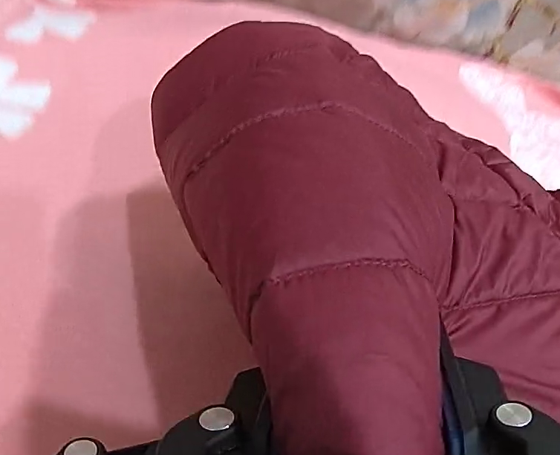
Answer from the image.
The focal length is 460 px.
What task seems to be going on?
Handling or folding a garment
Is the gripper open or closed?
The gripper is open, with its jaws apart on either side of the fabric.
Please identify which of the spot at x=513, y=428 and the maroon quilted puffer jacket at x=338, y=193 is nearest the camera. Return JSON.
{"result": "spot at x=513, y=428"}
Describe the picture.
A close-up shows a maroon quilted, padded garment between the black jaws of a gripper, above a pink cloth with pale patterns.
